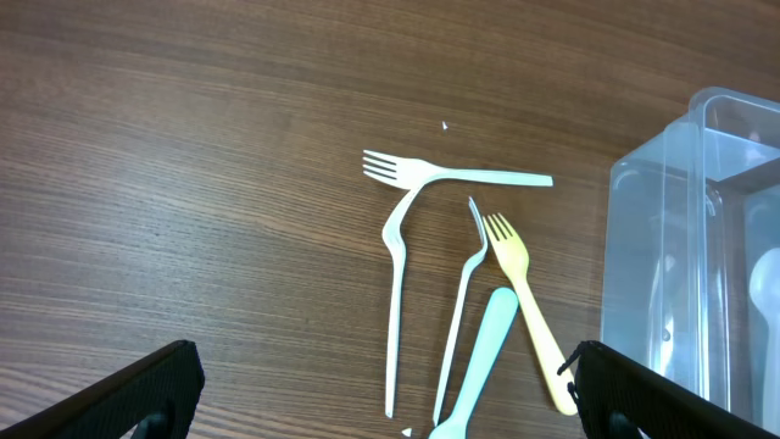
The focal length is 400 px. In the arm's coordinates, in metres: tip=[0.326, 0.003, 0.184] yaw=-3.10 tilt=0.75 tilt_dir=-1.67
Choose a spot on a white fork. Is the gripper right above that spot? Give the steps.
White fork: at (405, 172)
Spot straight below the gripper: (351, 343)
Offset right in the picture ≈ 0.039 m
Offset up in the picture ≈ 0.134 m
Picture right, in the arm's axes = (cos(yaw), sin(yaw)) = (cos(-3.10), sin(-3.10)) = (-0.999, -0.042)
Picture up, in the arm's axes = (-sin(yaw), cos(yaw)) = (0.042, -0.999)
Move = offset right * picture right + offset up * picture up = 0.039 * (-0.999, -0.042) + 0.134 * (0.042, -0.999) = (-0.033, -0.136) m
Target = tip + move = (0.326, 0.003) + (-0.033, -0.136) = (0.293, -0.133) m
Distance to move = sqrt((-0.033)^2 + (-0.136)^2) = 0.140 m
Lined up (within 0.02 m)? 0.140 >= 0.02, so no
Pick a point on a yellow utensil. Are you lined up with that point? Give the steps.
Yellow utensil: at (510, 250)
Spot straight below the gripper: (351, 343)
Offset right in the picture ≈ 0.123 m
Offset up in the picture ≈ 0.071 m
Picture right, in the arm's axes = (cos(yaw), sin(yaw)) = (cos(-3.10), sin(-3.10)) = (-0.999, -0.042)
Picture up, in the arm's axes = (-sin(yaw), cos(yaw)) = (0.042, -0.999)
Move = offset right * picture right + offset up * picture up = 0.123 * (-0.999, -0.042) + 0.071 * (0.042, -0.999) = (-0.120, -0.076) m
Target = tip + move = (0.326, 0.003) + (-0.120, -0.076) = (0.206, -0.073) m
Distance to move = sqrt((-0.120)^2 + (-0.076)^2) = 0.142 m
Lined up (within 0.02 m)? 0.142 >= 0.02, so no
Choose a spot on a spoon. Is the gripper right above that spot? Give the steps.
Spoon: at (502, 305)
Spot straight below the gripper: (351, 343)
Offset right in the picture ≈ 0.115 m
Offset up in the picture ≈ 0.028 m
Picture right, in the arm's axes = (cos(yaw), sin(yaw)) = (cos(-3.10), sin(-3.10)) = (-0.999, -0.042)
Picture up, in the arm's axes = (-sin(yaw), cos(yaw)) = (0.042, -0.999)
Move = offset right * picture right + offset up * picture up = 0.115 * (-0.999, -0.042) + 0.028 * (0.042, -0.999) = (-0.114, -0.033) m
Target = tip + move = (0.326, 0.003) + (-0.114, -0.033) = (0.212, -0.030) m
Distance to move = sqrt((-0.114)^2 + (-0.033)^2) = 0.119 m
Lined up (within 0.02 m)? 0.119 >= 0.02, so no
